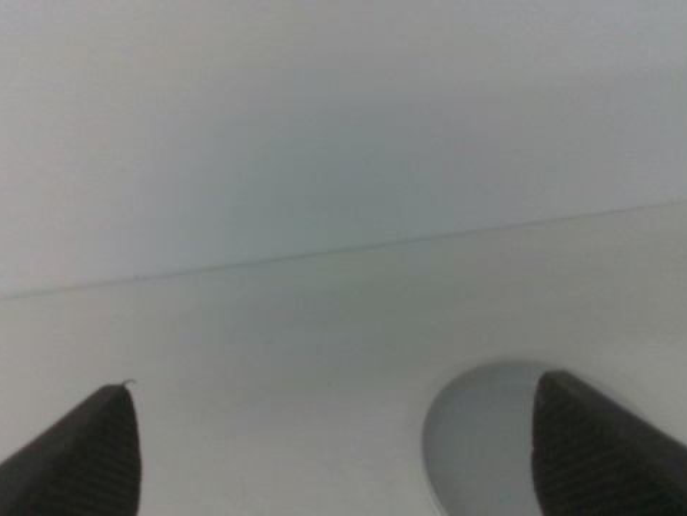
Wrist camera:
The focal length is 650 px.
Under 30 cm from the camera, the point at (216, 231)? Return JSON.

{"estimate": false}

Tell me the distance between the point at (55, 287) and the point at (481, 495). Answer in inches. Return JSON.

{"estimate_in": 17.6}

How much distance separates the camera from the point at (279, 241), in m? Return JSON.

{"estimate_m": 0.674}

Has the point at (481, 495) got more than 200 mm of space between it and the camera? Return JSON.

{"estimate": true}

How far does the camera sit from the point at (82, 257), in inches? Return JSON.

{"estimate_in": 24.8}

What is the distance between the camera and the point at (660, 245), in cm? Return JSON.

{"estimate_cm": 72.0}

